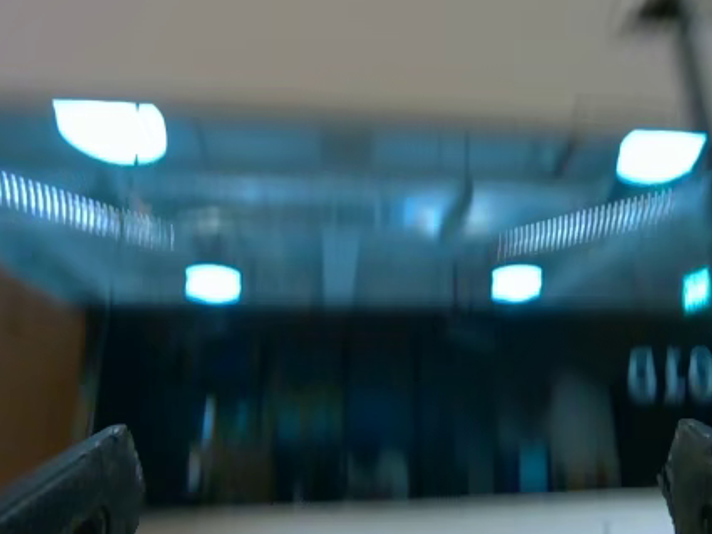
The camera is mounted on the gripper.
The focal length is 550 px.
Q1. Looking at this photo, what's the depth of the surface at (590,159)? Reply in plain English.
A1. I'd estimate 4.7 feet.

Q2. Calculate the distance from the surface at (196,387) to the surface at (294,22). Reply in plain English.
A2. Estimated: 2.9 feet.

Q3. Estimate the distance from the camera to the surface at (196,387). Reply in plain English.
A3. Around 3.8 feet.

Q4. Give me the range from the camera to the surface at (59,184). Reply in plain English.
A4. Its depth is about 4.5 feet.

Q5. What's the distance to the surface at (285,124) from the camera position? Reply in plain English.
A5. Maybe 4.3 feet.

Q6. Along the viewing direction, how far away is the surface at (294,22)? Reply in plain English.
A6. 4.3 feet from the camera.

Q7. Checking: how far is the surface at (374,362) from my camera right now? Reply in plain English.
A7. Depth: 3.9 feet.

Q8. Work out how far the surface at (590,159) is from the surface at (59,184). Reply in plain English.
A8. Straight line: 4.4 feet.

